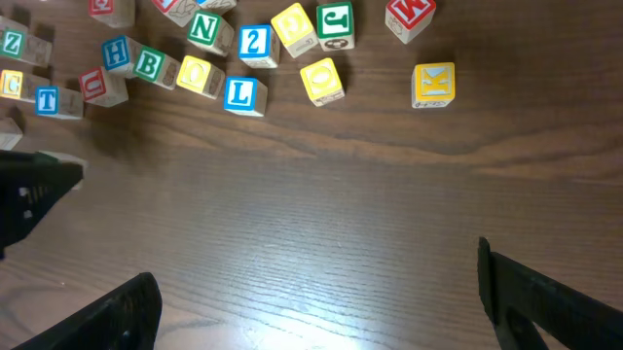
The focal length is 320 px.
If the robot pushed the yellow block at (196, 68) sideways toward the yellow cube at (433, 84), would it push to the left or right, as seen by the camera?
Right.
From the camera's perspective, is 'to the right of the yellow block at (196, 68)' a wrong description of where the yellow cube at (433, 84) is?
No.
